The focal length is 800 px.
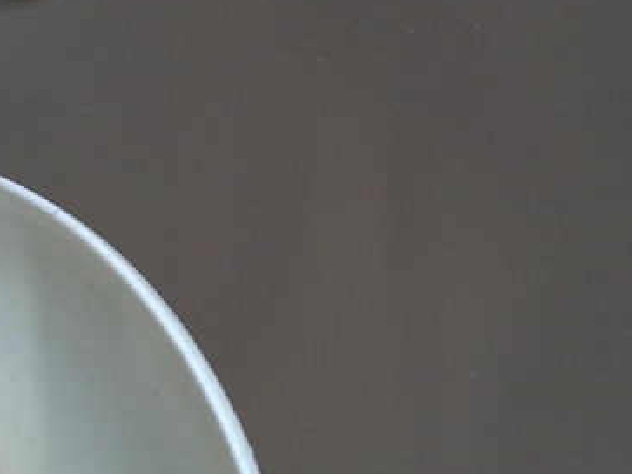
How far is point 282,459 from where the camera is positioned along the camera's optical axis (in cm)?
37.8

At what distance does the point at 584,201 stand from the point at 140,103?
8.44 inches

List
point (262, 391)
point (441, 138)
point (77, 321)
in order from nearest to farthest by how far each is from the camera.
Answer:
1. point (77, 321)
2. point (441, 138)
3. point (262, 391)

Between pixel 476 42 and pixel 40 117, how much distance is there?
233mm

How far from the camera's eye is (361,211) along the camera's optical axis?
36.1cm

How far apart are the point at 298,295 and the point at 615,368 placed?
0.439 ft

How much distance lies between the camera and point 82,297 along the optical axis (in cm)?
18.9

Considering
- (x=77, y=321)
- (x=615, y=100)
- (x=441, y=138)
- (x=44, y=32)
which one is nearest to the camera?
(x=77, y=321)

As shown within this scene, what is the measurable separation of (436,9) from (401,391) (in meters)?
0.163

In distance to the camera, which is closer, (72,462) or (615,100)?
(72,462)

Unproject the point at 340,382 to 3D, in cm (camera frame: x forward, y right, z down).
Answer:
(36.6, 1.1, 6.6)

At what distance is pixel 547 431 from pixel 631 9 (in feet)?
0.543

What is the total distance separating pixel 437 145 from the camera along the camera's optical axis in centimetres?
34.8

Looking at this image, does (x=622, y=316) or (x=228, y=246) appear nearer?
(x=622, y=316)

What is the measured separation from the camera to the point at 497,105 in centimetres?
33.8

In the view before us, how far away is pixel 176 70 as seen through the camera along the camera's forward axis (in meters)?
0.396

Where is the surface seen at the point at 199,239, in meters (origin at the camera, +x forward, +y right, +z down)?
(0.393, -0.057, 0.001)

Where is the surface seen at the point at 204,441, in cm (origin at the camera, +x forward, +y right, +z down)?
(17.9, -2.5, 4.6)

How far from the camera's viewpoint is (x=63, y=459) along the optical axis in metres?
0.214

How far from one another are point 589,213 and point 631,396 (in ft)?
0.235

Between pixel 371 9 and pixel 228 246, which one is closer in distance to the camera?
pixel 371 9

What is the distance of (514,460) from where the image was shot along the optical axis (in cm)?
33.8

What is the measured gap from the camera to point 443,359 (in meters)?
0.349
